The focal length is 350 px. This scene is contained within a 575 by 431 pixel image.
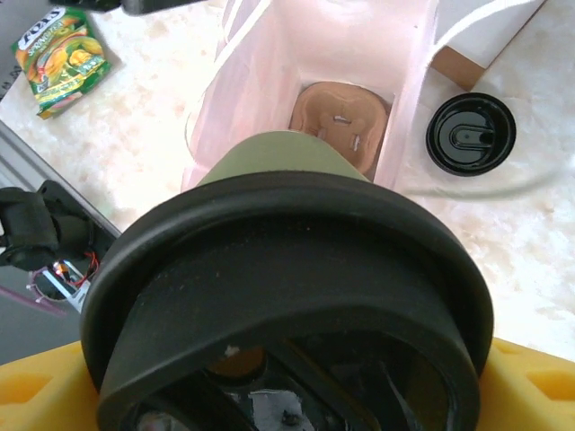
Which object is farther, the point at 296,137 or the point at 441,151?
the point at 441,151

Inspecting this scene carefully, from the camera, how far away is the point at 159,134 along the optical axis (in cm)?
50.0

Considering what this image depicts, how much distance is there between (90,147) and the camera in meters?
0.521

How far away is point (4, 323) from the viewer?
534 mm

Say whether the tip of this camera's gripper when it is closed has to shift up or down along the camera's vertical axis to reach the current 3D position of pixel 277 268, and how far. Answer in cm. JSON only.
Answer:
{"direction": "up", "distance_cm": 2.7}

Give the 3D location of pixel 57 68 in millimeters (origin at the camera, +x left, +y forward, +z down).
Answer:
(333, 506, -218)

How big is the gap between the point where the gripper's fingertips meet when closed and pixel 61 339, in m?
0.554

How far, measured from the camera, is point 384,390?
0.080 metres

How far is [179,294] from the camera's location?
0.063m

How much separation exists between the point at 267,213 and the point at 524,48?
19.30 inches

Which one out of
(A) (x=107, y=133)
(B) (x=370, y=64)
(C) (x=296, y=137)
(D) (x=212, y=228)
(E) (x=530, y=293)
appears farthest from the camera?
(A) (x=107, y=133)

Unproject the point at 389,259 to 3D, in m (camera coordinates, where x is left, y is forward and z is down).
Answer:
(-0.019, 0.066, 0.008)

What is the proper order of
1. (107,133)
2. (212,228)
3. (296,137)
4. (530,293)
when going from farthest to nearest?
(107,133) > (530,293) > (296,137) > (212,228)

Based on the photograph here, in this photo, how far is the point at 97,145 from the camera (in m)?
0.519

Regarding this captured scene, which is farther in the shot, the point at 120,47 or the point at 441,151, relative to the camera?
the point at 120,47

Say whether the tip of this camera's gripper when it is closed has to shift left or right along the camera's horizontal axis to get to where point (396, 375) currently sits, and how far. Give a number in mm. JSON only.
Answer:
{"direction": "right", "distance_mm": 24}

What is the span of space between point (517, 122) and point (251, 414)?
45.7cm

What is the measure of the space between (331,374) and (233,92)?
0.673ft

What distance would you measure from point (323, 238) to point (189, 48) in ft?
1.705

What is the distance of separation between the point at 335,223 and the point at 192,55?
509 mm

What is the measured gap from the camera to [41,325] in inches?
20.52

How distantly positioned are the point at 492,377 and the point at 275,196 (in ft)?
0.201

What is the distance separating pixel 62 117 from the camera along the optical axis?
1.752ft

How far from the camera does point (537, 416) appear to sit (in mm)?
62

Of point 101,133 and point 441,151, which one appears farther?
point 101,133

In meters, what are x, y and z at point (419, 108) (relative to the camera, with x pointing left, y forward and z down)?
(-0.161, 0.432, -0.137)

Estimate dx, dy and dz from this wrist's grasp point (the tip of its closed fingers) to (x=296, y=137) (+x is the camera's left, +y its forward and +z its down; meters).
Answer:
(-0.003, 0.054, -0.069)
